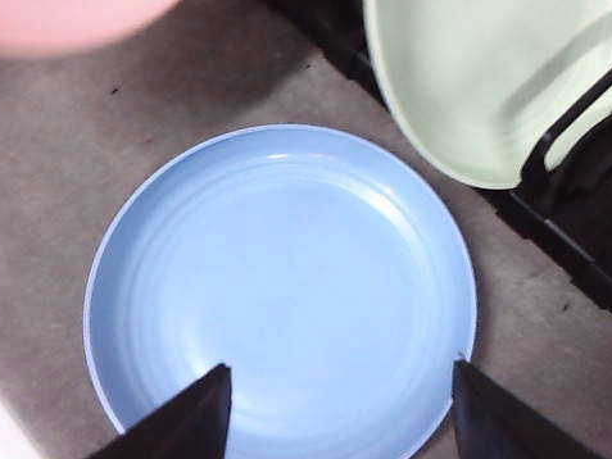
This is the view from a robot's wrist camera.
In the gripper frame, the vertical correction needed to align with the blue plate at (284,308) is 7.6 cm down.
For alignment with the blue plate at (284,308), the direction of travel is left.
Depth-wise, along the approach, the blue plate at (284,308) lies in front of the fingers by 17.8 cm.
